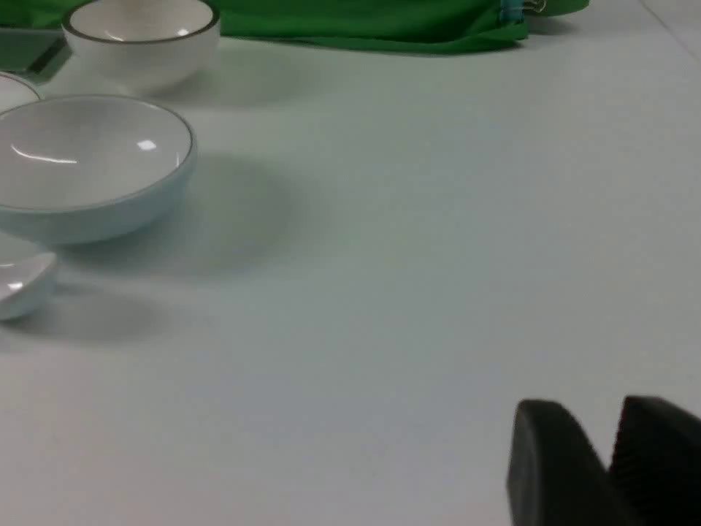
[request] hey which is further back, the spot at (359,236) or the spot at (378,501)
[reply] The spot at (359,236).
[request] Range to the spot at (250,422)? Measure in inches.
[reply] About 10.8 inches.
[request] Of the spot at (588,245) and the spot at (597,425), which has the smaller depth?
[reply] The spot at (597,425).
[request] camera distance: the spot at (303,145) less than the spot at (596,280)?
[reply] No.
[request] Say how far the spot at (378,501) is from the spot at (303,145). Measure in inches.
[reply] About 11.0 inches.
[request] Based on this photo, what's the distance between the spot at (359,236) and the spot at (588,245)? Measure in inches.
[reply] About 5.2 inches.
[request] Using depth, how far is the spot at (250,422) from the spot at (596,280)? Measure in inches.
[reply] About 7.9 inches.
